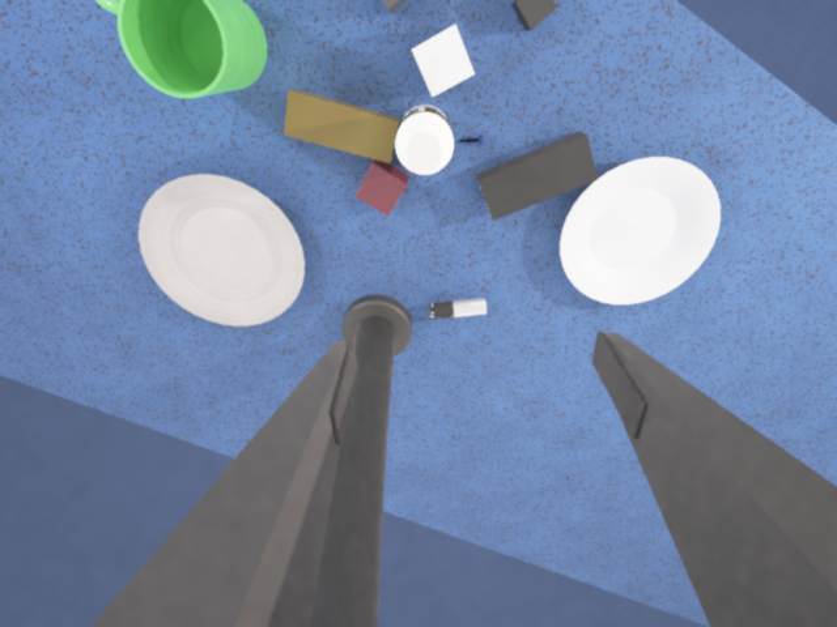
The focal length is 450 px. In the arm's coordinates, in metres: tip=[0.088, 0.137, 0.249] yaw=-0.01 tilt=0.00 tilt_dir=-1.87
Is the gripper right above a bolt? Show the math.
Bolt: pixel (474, 140)
Going straight down, the gripper lands at: (441, 149)
Gap right in the picture ≈ 0.037 m
Gap up in the picture ≈ -0.012 m (as if seen from straight overhead; perspective puts the point's pixel above the landing spot)
Picture right, in the arm's axes = (cos(yaw), sin(yaw)) = (cos(-0.01), sin(-0.01)) = (1.000, -0.010)
Picture up, in the arm's axes = (-sin(yaw), cos(yaw)) = (0.010, 1.000)
Move = gap right × picture right + gap up × picture up = 0.037 × (1.000, -0.010) + (-0.012) × (0.010, 1.000) = (0.037, -0.012) m
New position = tip + move = (0.088, 0.137) + (0.037, -0.012) = (0.125, 0.125) m
Length of the move = √(0.037² + (-0.012)²) = 0.039 m
Lined up (within 0.02 m)? 0.039 ≥ 0.02, so no
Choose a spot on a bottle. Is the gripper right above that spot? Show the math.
Bottle: pixel (424, 140)
Going straight down, the gripper lands at: (441, 149)
Gap right in the picture ≈ -0.014 m
Gap up in the picture ≈ 0.008 m
Picture right, in the arm's axes = (cos(yaw), sin(yaw)) = (cos(-0.01), sin(-0.01)) = (1.000, -0.010)
Picture up, in the arm's axes = (-sin(yaw), cos(yaw)) = (0.010, 1.000)
Move = gap right × picture right + gap up × picture up = -0.014 × (1.000, -0.010) + 0.008 × (0.010, 1.000) = (-0.014, 0.008) m
New position = tip + move = (0.088, 0.137) + (-0.014, 0.008) = (0.074, 0.145) m
Length of the move = √((-0.014)² + 0.008²) = 0.016 m
Lined up (within 0.02 m)? 0.016 < 0.02, so yes
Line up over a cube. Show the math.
Cube: pixel (444, 60)
Going straight down, the gripper lands at: (441, 149)
Gap right in the picture ≈ 0.006 m
Gap up in the picture ≈ 0.063 m
Picture right, in the arm's axes = (cos(yaw), sin(yaw)) = (cos(-0.01), sin(-0.01)) = (1.000, -0.010)
Picture up, in the arm's axes = (-sin(yaw), cos(yaw)) = (0.010, 1.000)
Move = gap right × picture right + gap up × picture up = 0.006 × (1.000, -0.010) + 0.063 × (0.010, 1.000) = (0.007, 0.063) m
New position = tip + move = (0.088, 0.137) + (0.007, 0.063) = (0.095, 0.200) m
Length of the move = √(0.007² + 0.063²) = 0.063 m
Already lined up (within 0.02 m)? 0.063 ≥ 0.02, so no
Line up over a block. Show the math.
Block: pixel (382, 186)
Going straight down, the gripper lands at: (441, 149)
Gap right in the picture ≈ -0.060 m
Gap up in the picture ≈ -0.046 m
Picture right, in the arm's axes = (cos(yaw), sin(yaw)) = (cos(-0.01), sin(-0.01)) = (1.000, -0.010)
Picture up, in the arm's axes = (-sin(yaw), cos(yaw)) = (0.010, 1.000)
Move = gap right × picture right + gap up × picture up = -0.060 × (1.000, -0.010) + (-0.046) × (0.010, 1.000) = (-0.060, -0.045) m
New position = tip + move = (0.088, 0.137) + (-0.060, -0.045) = (0.028, 0.092) m
Length of the move = √((-0.060)² + (-0.045)²) = 0.075 m
Already lined up (within 0.02 m)? 0.075 ≥ 0.02, so no
